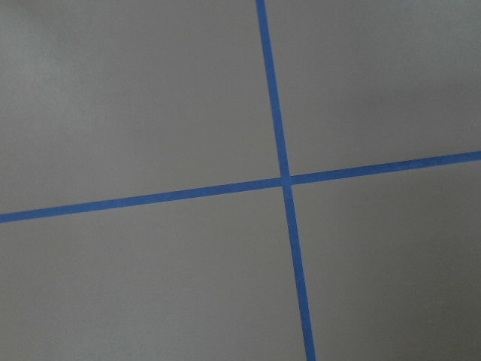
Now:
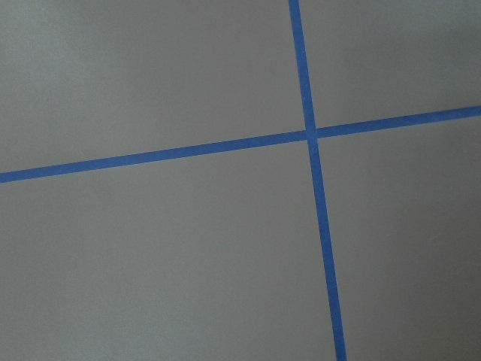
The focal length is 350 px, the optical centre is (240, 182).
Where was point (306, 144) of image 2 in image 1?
[281, 190]
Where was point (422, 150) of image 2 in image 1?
[386, 196]
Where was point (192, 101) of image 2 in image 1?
[178, 151]
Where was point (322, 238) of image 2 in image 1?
[296, 276]
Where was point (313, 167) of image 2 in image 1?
[287, 211]
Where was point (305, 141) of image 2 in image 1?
[280, 188]
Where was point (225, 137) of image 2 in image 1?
[207, 183]
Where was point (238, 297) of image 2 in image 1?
[219, 331]
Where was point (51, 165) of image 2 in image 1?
[49, 207]
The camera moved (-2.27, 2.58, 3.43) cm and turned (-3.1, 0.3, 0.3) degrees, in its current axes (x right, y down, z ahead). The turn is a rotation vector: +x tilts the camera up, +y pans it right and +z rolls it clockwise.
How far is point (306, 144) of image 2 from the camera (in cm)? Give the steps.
In image 1: (281, 190)
Lens distortion: small
With the camera's turn undone = (281, 190) rotated by (3.1, -0.3, -0.3) degrees = (279, 171)
Parallax in x = 279 - 306 = -27 px
Pixels from centre = 279 - 240 = 39 px
Depth = (focal length · move right - pixels from centre · move ahead) / parallax = (350 · (-2.27) - 39 · 3.43) / (-27) = (-794.5 - 133.77) / (-27) = -928.27 / (-27) = 34.4 cm
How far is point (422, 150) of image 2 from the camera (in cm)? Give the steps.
In image 1: (386, 196)
Lens distortion: small
With the camera's turn undone = (386, 196) rotated by (3.1, -0.3, -0.3) degrees = (384, 176)
Parallax in x = 384 - 422 = -38 px
Pixels from centre = 384 - 240 = 144 px
Depth = (focal length · move right - pixels from centre · move ahead) / parallax = (350 · (-2.27) - 144 · 3.43) / (-38) = (-794.5 - 493.92) / (-38) = -1288.42 / (-38) = 33.9 cm
